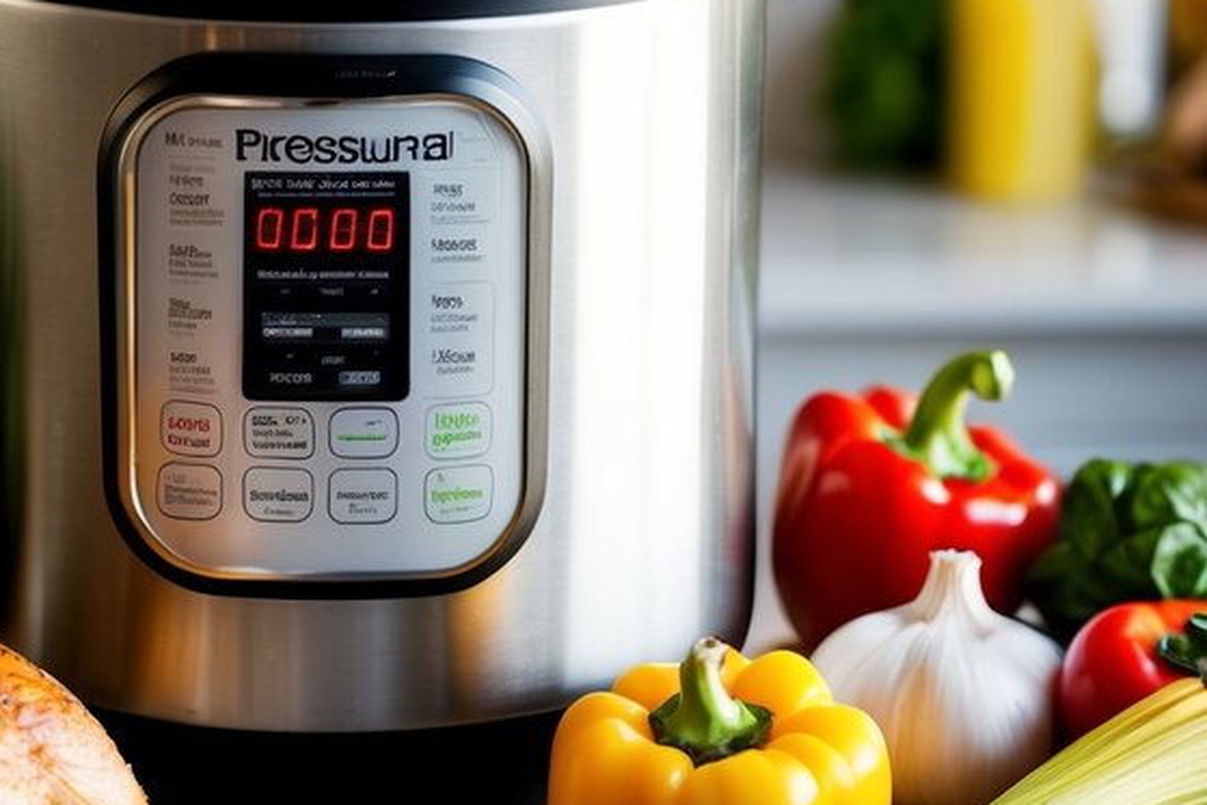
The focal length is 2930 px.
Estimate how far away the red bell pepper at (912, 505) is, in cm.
128.5
